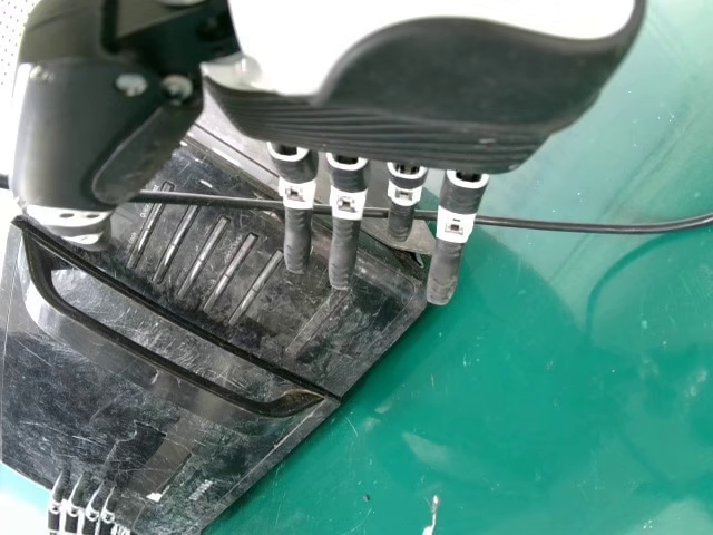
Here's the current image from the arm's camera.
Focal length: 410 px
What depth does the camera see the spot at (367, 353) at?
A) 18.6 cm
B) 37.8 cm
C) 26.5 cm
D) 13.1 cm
C

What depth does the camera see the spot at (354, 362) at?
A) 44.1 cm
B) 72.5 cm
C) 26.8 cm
C

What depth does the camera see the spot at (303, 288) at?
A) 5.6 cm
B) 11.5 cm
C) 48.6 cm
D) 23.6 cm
D

